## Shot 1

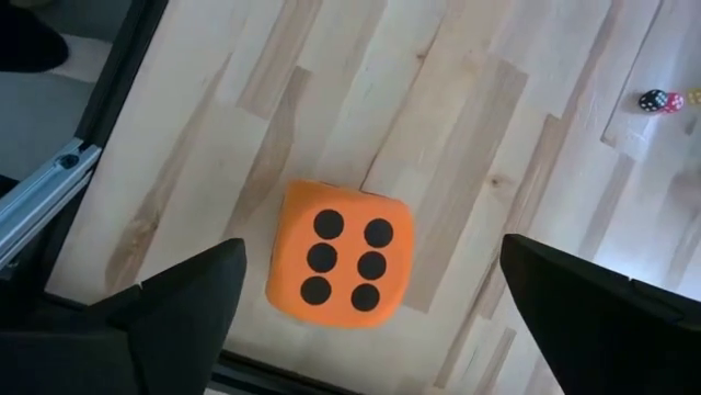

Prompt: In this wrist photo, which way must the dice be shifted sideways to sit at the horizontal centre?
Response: Left.

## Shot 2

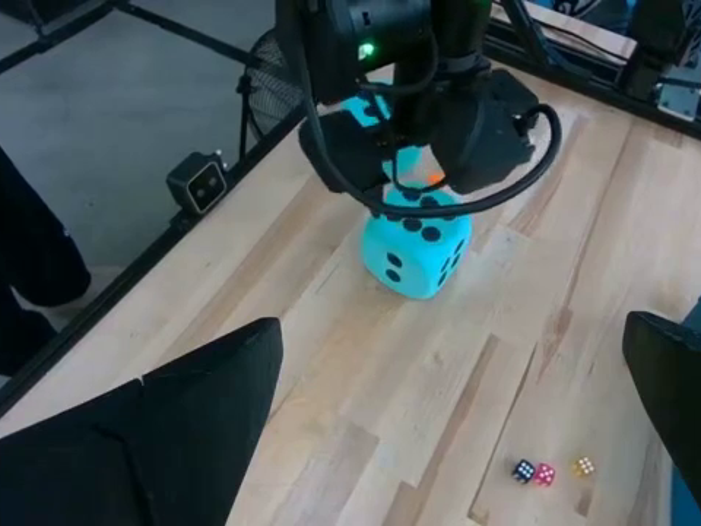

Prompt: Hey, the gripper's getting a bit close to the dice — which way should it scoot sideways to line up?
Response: Right.

